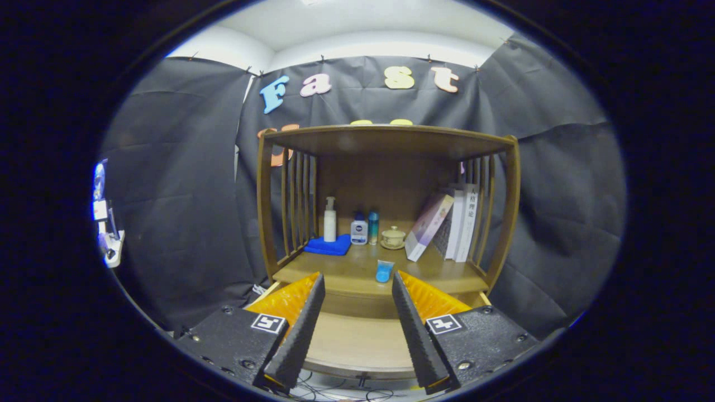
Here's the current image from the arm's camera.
| viewer distance to the spot at [330, 181] | 67 cm |
| the blue cloth located at [328, 246] depth | 56 cm |
| depth offset the lidded cup located at [392, 237] relative to the countertop located at [357, 273] | 15 cm |
| the small white-and-blue bottle located at [358, 230] observed depth | 64 cm |
